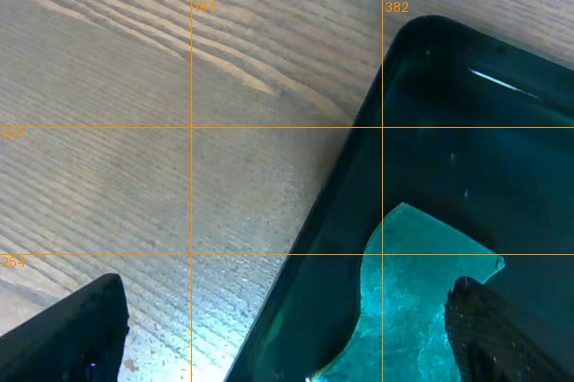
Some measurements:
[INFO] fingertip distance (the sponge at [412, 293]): 0.157 m
